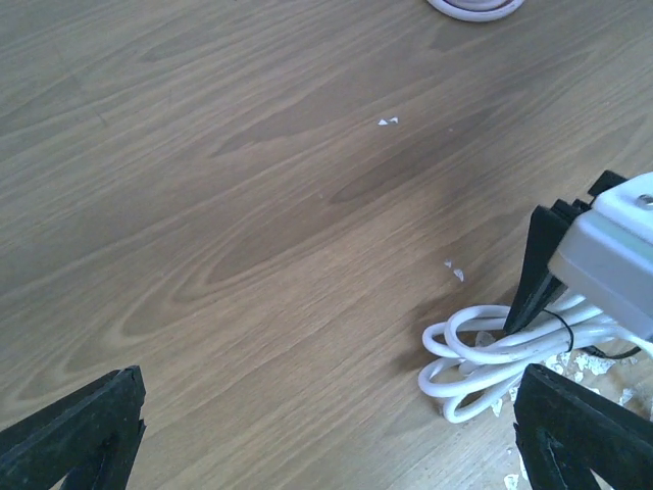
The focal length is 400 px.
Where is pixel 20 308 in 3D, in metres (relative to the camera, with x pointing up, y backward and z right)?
(-0.036, -0.240, -0.184)

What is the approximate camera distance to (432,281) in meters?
0.274

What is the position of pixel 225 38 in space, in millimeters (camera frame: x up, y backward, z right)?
(159, -300, -75)

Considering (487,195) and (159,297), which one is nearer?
(159,297)

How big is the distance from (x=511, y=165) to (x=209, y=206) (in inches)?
8.82

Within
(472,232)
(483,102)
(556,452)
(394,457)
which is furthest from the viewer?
(483,102)

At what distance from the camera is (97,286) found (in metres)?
0.248

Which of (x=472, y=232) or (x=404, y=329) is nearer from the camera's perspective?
(x=404, y=329)

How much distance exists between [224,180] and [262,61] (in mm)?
99

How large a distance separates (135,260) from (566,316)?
0.270 m

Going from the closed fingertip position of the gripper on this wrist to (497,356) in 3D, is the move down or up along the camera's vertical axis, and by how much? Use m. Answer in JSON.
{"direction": "down", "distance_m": 0.026}

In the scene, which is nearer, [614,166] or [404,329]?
[404,329]

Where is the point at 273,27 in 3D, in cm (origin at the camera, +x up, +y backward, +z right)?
(17.2, -30.7, -3.9)

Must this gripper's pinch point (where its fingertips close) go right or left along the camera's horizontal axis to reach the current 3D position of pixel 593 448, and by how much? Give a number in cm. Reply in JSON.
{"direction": "right", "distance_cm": 4.5}

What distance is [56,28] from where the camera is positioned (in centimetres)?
28.6

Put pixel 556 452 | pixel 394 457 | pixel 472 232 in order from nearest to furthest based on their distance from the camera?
1. pixel 556 452
2. pixel 394 457
3. pixel 472 232

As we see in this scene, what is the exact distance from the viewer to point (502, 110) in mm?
313

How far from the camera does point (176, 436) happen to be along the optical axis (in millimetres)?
233

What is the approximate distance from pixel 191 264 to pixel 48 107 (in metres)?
0.150

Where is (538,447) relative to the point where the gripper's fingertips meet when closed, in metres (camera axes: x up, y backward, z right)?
(-0.008, 0.012, 0.044)

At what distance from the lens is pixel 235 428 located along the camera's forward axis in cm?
23.8

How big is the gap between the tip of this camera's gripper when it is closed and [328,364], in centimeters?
16.2

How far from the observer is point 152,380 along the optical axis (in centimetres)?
23.9

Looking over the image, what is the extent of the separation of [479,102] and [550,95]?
0.064 m

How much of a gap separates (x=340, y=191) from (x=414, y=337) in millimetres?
111

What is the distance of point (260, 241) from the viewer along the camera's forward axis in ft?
0.874

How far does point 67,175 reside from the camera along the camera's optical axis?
262mm
